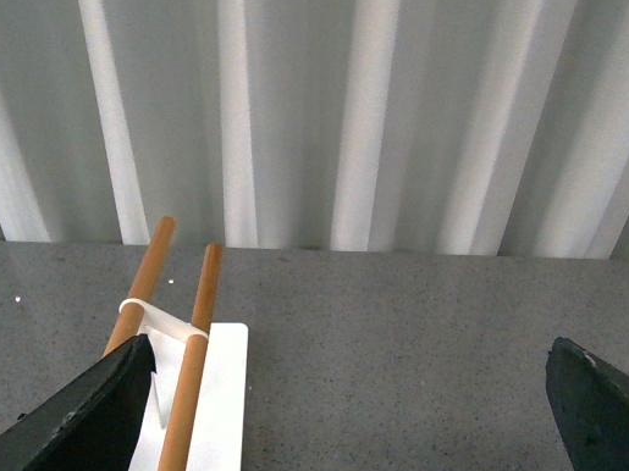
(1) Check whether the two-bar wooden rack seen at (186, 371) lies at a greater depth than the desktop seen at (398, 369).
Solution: no
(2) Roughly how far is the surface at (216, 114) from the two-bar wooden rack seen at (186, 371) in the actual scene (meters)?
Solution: 0.373 m
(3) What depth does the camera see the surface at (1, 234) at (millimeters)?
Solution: 680 mm
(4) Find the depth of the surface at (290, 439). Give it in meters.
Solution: 0.398 m
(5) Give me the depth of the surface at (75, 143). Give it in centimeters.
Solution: 61.5 cm
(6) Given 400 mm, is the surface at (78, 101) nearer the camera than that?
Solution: no
